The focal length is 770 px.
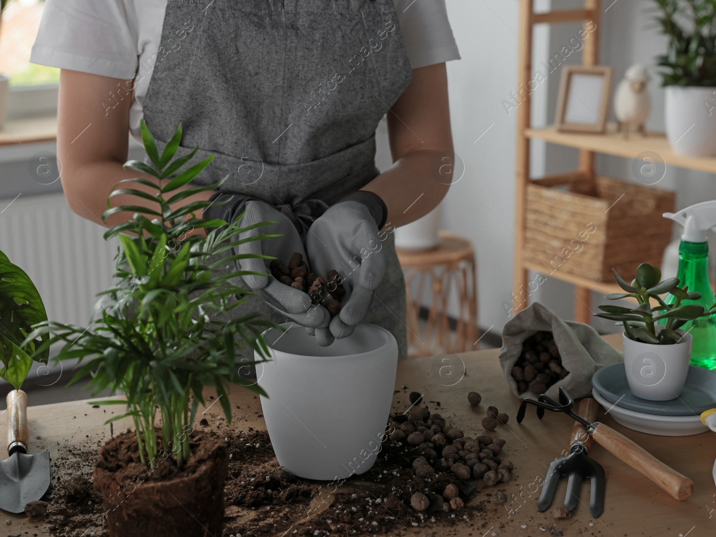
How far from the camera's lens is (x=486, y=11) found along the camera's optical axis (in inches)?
122

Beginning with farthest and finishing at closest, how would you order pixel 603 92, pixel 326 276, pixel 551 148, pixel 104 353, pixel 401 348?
1. pixel 551 148
2. pixel 603 92
3. pixel 401 348
4. pixel 326 276
5. pixel 104 353

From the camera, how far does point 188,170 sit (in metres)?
0.71

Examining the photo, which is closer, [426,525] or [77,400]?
[426,525]

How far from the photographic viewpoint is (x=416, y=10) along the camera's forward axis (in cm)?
129

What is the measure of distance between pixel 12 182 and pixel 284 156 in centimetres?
197

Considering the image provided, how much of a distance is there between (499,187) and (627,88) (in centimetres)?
89

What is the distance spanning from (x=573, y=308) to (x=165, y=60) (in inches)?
94.2

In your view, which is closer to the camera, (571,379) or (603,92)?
(571,379)

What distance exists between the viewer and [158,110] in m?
1.16

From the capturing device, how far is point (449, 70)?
336 centimetres

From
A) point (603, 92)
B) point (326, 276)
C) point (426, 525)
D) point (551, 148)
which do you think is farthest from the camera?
point (551, 148)

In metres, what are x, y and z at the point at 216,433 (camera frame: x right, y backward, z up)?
(-0.18, -0.96, -0.21)

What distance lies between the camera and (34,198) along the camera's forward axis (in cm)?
273

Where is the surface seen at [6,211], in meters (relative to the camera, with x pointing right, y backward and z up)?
(-1.24, -2.69, 0.20)

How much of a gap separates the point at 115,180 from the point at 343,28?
0.41 metres

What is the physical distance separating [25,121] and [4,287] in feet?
7.73

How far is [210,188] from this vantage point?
75 centimetres

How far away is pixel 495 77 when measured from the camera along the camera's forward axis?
3112 mm

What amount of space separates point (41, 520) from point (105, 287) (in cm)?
214

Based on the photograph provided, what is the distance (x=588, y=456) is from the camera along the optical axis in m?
0.89

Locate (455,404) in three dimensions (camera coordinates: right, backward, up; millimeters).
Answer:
(132, -1044, -185)

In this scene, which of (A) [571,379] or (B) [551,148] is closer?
(A) [571,379]
